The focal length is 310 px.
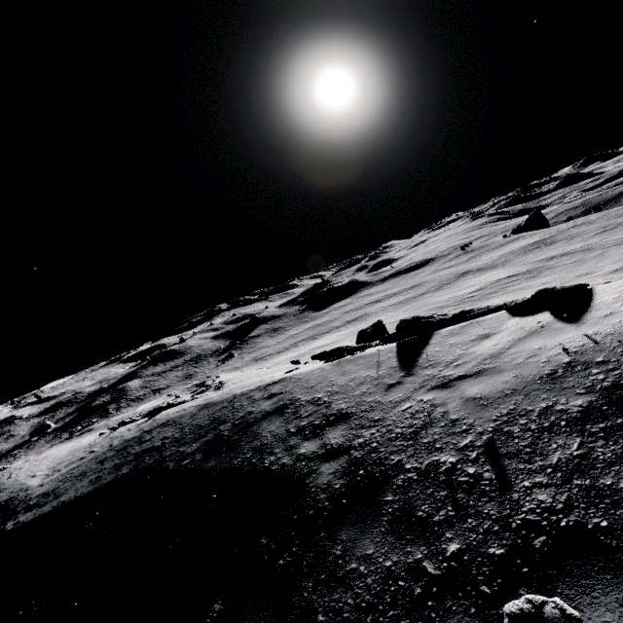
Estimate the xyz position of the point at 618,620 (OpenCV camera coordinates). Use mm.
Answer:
(1933, 1946, 1961)

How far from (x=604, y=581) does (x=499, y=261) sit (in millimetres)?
79492

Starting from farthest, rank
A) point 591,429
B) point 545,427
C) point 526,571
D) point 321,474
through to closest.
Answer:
point 321,474 > point 545,427 > point 591,429 > point 526,571

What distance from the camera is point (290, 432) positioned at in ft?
21.7

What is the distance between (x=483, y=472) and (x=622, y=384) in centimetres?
181

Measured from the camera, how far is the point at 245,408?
919 centimetres

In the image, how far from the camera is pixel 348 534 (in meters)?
3.67

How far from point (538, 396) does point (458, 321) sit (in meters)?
4.98

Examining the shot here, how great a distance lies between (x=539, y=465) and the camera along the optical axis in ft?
10.2

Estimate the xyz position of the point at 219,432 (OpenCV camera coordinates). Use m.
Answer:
(-2.52, 3.32, 8.54)

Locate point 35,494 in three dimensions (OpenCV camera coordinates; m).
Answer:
(-11.75, 7.77, 13.26)

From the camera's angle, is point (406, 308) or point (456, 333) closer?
point (456, 333)

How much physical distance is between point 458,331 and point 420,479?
4.66 meters

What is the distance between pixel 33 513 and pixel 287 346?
207 ft

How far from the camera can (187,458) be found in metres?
8.05

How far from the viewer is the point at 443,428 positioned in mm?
4316

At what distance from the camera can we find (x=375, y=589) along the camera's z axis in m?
2.97

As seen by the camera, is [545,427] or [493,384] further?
[493,384]

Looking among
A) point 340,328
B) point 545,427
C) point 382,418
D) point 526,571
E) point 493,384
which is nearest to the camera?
point 526,571

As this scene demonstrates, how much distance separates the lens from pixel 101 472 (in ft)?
35.8

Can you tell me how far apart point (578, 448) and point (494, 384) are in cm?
154

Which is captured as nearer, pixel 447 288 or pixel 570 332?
pixel 570 332

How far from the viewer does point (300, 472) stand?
207 inches
